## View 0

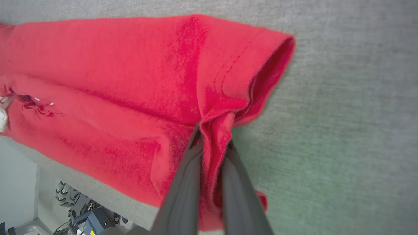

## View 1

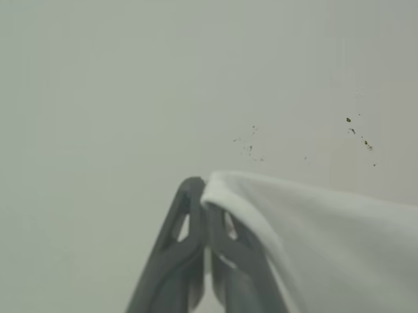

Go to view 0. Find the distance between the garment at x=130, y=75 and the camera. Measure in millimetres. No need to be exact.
It's roughly 117 mm from the lens.

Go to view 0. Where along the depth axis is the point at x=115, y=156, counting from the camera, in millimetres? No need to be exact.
Depth: 133 mm.

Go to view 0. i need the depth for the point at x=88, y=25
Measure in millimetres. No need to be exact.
The camera is 130 mm from the point at x=88, y=25.

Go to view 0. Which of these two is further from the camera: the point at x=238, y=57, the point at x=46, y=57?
It's the point at x=46, y=57.

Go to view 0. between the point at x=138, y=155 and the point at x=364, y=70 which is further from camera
The point at x=138, y=155 is the farther one.

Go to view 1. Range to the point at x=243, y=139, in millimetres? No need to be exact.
Maybe 354 mm.

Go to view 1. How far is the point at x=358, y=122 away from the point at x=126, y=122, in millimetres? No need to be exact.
Roughly 218 mm in a straight line.

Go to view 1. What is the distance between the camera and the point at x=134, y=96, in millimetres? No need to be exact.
The camera is 368 mm from the point at x=134, y=96.

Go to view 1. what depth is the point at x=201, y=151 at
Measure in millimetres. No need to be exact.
355 mm or so.

